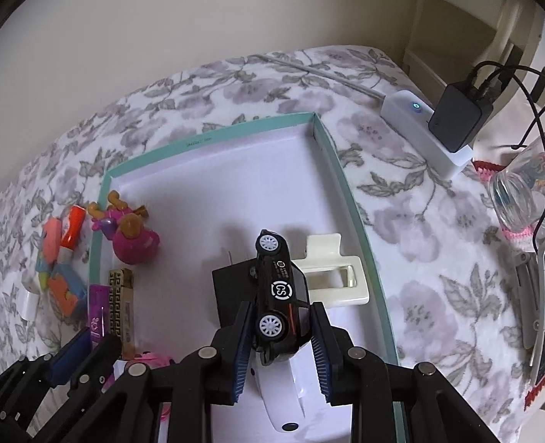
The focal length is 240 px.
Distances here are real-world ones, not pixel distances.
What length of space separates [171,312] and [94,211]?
0.397 feet

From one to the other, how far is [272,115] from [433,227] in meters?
0.21

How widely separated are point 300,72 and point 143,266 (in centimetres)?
31.7

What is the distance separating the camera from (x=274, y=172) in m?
0.21

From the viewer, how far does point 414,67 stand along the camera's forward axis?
33.3 centimetres

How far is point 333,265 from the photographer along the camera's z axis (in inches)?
5.98

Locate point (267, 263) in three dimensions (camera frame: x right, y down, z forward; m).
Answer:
(-0.003, 0.021, 0.120)

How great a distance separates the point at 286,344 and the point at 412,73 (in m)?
0.52

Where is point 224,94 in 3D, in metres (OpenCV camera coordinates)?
(-0.065, -0.173, 0.283)

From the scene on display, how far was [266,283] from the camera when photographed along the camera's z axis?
11.2cm

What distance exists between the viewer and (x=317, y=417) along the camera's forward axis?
125 mm

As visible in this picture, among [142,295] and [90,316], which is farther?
[142,295]

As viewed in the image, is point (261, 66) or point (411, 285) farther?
point (261, 66)

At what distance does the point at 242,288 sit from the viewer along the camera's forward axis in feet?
0.47

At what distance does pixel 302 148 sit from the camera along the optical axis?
0.738 feet

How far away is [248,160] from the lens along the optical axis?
22.4cm

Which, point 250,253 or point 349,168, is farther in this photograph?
point 349,168

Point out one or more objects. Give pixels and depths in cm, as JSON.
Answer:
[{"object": "toy car", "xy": [280, 294], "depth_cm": 10.7}]
